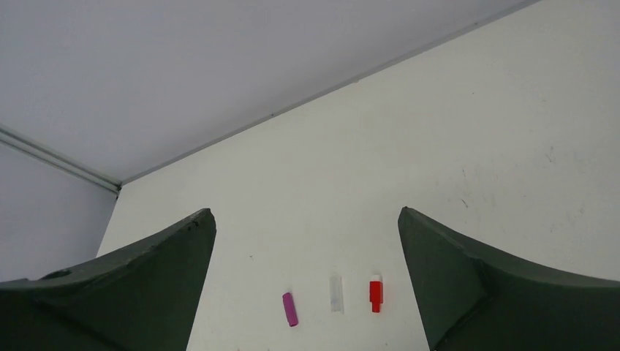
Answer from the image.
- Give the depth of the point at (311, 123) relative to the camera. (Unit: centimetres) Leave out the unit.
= 58.4
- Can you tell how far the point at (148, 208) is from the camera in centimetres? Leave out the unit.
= 73.7
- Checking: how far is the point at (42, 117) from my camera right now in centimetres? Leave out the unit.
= 67.8
